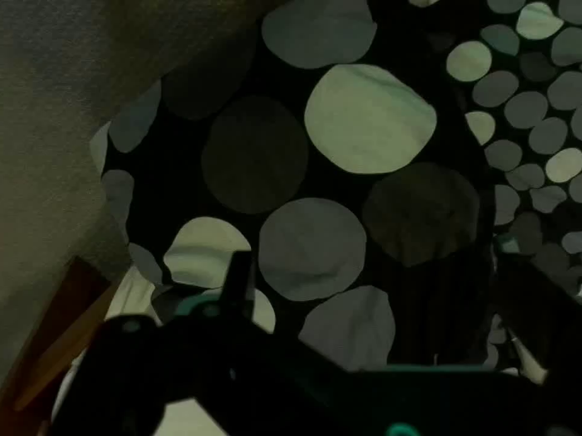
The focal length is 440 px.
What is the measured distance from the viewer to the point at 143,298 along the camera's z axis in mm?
601

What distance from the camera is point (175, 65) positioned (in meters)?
1.038

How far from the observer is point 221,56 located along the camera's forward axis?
1.465 ft

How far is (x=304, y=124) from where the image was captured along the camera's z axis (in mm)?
423

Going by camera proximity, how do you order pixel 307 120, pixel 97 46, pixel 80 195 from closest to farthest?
pixel 307 120, pixel 97 46, pixel 80 195

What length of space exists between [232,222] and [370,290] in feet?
0.524

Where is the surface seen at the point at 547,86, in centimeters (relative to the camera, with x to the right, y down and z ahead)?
(26.9, -13.8, 47.0)

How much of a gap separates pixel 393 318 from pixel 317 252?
11.2cm

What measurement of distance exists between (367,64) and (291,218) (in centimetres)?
16.5

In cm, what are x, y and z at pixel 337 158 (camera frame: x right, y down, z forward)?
(4.5, -5.7, 42.6)

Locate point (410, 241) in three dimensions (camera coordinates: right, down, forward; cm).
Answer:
(12.1, 2.4, 45.1)

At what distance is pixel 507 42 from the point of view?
460mm

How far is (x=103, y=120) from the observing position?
106.1cm

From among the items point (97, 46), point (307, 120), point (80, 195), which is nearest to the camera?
point (307, 120)

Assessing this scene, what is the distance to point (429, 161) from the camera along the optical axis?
1.390 ft

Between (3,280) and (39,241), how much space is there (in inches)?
5.87

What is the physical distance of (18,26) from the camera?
95.9 cm

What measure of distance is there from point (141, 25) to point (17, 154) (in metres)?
0.427

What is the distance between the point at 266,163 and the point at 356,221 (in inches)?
4.18

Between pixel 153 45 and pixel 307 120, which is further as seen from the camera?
pixel 153 45

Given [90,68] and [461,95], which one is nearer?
[461,95]

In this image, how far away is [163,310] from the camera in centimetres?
48.5

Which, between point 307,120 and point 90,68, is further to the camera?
point 90,68
